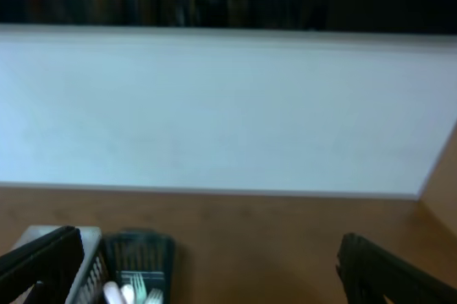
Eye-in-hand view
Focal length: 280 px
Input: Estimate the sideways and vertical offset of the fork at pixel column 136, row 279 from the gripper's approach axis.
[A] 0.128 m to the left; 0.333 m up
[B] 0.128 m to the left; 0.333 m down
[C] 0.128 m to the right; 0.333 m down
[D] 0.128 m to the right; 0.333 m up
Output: B
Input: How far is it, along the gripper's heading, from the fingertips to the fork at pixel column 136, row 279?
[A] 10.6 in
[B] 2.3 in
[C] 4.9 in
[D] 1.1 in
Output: A
